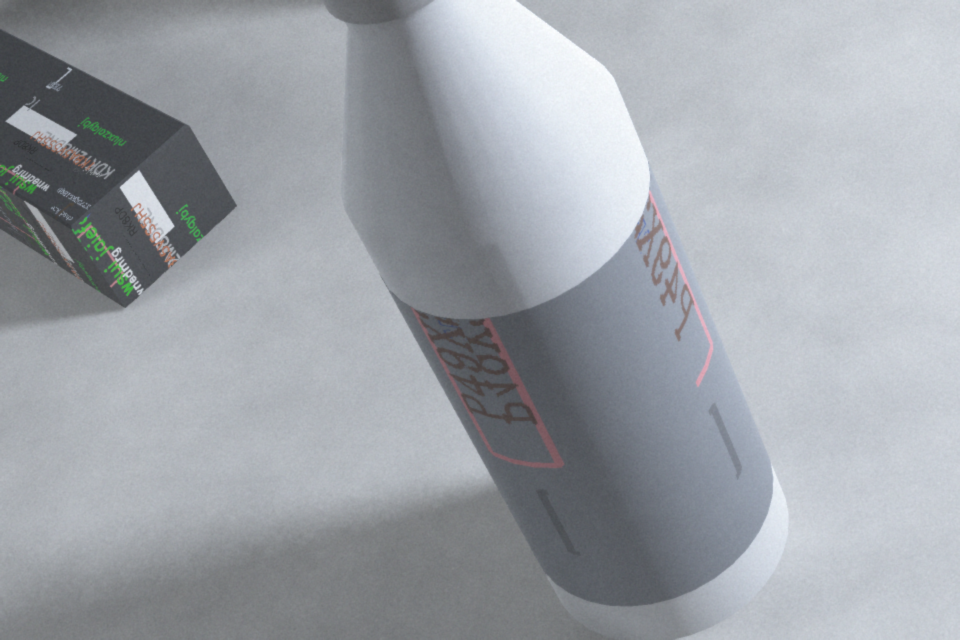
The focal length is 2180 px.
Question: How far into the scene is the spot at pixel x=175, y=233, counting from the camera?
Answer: Roughly 0.668 m

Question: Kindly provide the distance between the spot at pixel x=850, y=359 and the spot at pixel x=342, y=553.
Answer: Roughly 0.140 m

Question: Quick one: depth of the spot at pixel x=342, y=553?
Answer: Roughly 0.567 m

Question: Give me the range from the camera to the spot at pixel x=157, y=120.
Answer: Roughly 0.663 m

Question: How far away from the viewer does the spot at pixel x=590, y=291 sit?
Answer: Roughly 0.435 m

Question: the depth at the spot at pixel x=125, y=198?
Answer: Roughly 0.651 m

